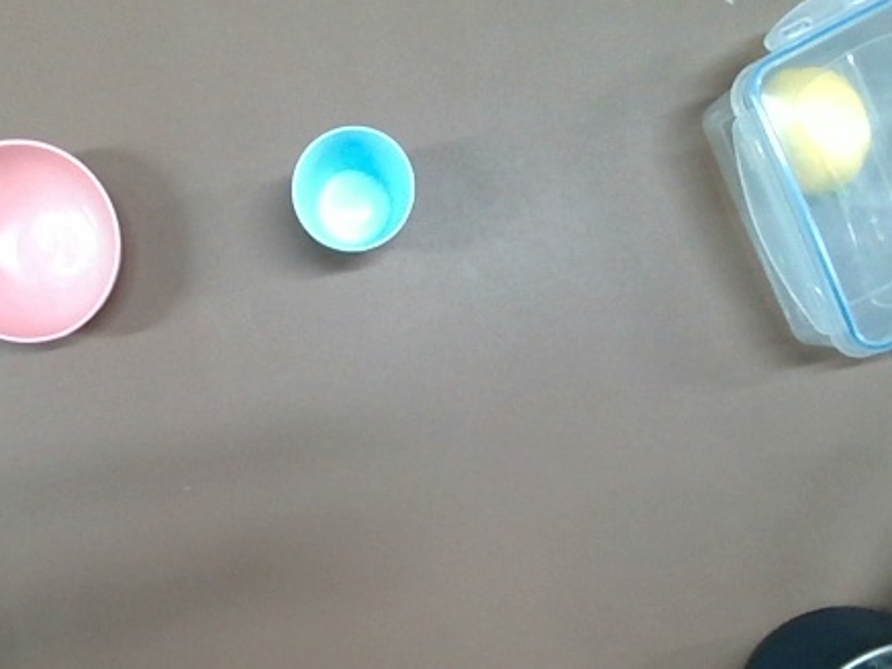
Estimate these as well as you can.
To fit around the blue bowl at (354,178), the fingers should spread 82 mm.
